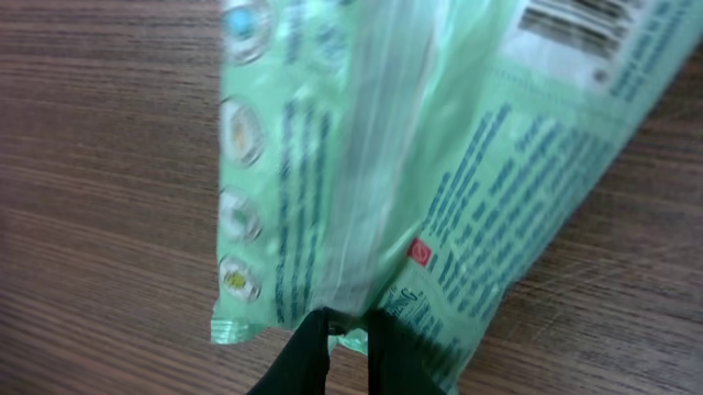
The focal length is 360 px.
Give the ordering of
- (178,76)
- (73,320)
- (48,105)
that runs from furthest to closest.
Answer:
(73,320) > (48,105) > (178,76)

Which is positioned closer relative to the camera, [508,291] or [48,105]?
[508,291]

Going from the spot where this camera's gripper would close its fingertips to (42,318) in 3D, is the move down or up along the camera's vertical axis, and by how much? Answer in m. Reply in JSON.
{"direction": "down", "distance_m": 0.024}

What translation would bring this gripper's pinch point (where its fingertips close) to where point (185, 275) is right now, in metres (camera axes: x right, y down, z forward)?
(-0.061, -0.005, 0.037)

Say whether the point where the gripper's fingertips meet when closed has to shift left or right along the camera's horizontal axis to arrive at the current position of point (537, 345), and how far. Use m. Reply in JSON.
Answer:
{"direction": "right", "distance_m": 0.052}

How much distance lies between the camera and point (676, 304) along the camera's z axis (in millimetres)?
83

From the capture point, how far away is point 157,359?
150mm

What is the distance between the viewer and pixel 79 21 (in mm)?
119

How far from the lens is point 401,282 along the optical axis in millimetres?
91

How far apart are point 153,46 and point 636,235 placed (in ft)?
0.474

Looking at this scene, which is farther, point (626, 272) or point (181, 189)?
point (181, 189)

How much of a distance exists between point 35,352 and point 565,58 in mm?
254

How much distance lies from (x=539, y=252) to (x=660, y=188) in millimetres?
29

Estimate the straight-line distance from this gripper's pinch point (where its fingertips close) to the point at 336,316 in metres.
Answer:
0.004

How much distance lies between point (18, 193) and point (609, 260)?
217mm

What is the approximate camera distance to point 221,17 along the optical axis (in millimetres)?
102

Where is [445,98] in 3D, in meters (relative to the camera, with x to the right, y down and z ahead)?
(0.022, -0.023, 0.082)

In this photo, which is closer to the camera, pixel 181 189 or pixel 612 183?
pixel 612 183

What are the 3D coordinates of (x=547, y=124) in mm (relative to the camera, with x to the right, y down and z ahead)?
(45, -16, 80)

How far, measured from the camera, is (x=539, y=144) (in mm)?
81

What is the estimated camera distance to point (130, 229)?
0.445 ft

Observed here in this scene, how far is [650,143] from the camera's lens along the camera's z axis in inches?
3.05

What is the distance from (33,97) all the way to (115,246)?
0.065 meters

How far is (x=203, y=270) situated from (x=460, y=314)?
90mm

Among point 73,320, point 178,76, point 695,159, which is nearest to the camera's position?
point 695,159

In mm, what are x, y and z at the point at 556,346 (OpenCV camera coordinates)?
(56, 40, 95)

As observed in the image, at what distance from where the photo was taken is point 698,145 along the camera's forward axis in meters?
0.075
